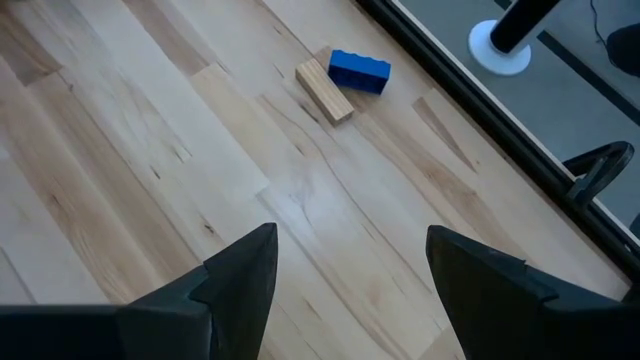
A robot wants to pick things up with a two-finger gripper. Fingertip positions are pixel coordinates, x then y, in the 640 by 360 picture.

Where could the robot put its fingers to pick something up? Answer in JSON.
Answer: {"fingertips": [[314, 57], [358, 118]]}

